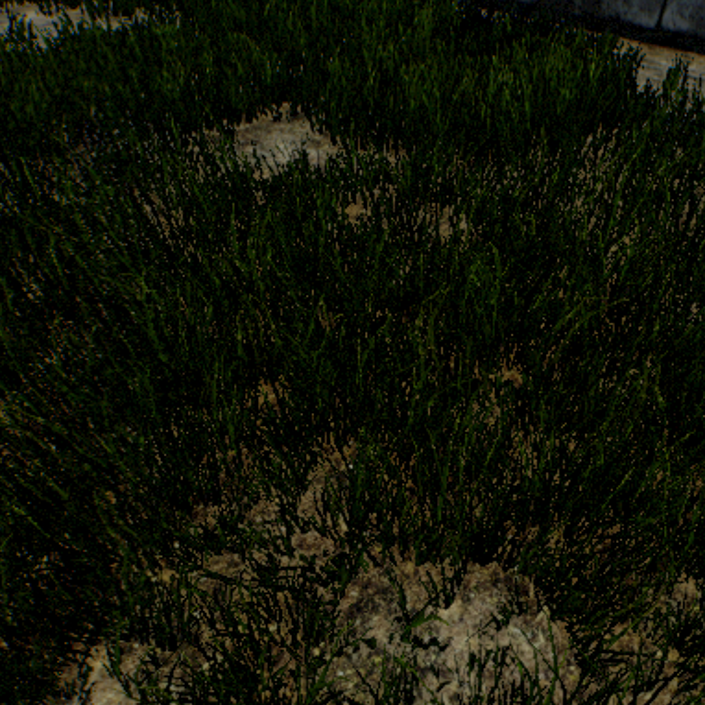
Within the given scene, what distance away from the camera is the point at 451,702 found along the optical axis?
212 centimetres

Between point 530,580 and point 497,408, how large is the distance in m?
1.11

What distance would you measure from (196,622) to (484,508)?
1.26 m

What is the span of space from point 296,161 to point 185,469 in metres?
3.35

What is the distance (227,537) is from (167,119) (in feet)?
15.3

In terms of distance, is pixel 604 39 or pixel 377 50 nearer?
pixel 377 50

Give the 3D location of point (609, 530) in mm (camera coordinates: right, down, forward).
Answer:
(1252, 866, 2635)

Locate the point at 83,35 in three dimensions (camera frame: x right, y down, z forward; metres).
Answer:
(-3.07, -3.66, 8.07)

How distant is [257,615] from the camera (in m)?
2.20

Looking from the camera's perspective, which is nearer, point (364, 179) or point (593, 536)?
point (593, 536)

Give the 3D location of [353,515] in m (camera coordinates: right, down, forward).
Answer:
(0.02, 0.74, 2.60)

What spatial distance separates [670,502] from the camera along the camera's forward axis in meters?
2.43

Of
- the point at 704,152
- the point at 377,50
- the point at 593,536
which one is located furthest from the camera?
the point at 377,50

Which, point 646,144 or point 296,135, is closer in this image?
point 646,144

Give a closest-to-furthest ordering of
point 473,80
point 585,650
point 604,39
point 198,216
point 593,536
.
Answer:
point 585,650, point 593,536, point 198,216, point 473,80, point 604,39

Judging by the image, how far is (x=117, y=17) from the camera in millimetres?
9765

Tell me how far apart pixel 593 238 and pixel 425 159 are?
1485mm

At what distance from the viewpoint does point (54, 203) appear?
4.76m

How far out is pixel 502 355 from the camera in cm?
366

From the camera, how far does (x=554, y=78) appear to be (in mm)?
5700

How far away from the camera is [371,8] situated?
27.6 feet

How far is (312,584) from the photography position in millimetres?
2576

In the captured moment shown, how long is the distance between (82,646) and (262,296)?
6.89 ft
